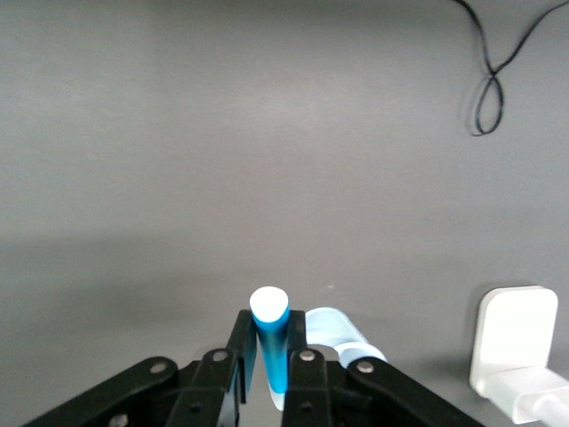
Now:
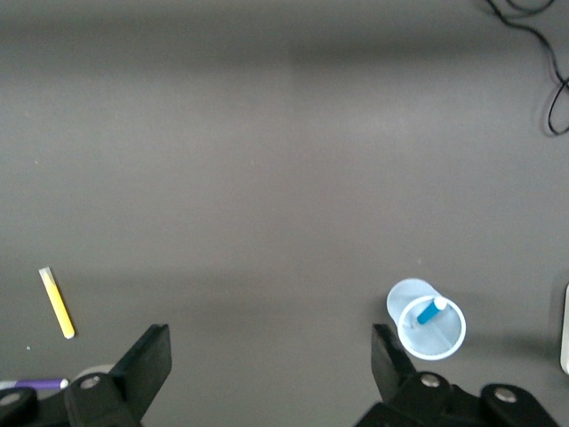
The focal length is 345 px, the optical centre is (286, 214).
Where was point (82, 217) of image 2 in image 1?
out of view
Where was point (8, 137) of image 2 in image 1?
out of view
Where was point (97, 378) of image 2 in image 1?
on the gripper
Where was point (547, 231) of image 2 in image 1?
[466, 244]
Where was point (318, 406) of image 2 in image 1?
out of view
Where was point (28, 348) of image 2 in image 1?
out of view
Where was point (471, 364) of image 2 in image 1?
hidden
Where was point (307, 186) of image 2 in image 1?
[181, 192]
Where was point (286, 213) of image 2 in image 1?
[152, 232]
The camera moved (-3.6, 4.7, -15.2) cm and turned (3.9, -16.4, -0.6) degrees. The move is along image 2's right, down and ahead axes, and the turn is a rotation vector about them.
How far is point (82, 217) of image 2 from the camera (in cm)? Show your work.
Same point in image 1: out of view, so can't triangulate
Depth by eye ≈ 58.8 cm
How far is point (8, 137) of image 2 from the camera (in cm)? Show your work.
Same point in image 1: out of view, so can't triangulate
Depth by eye ≈ 58.1 cm
